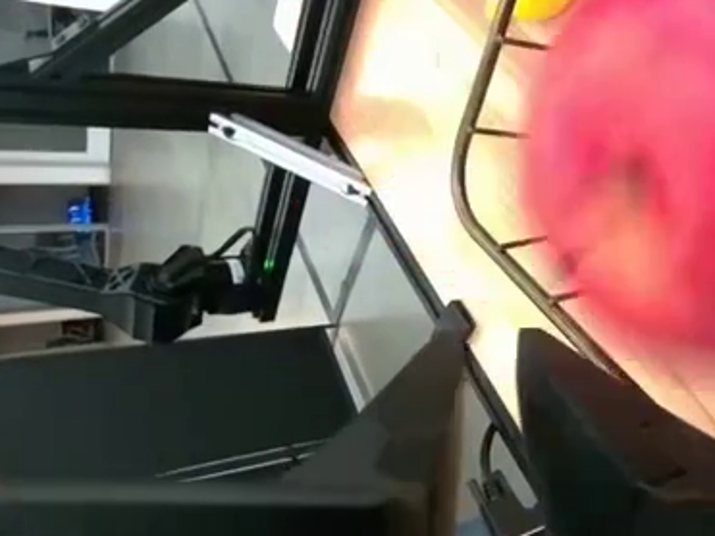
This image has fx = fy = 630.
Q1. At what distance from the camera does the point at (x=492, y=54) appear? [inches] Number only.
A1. 7.1

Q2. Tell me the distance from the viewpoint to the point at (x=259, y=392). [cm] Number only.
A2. 234.5

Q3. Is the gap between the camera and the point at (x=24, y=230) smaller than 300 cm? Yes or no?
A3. no

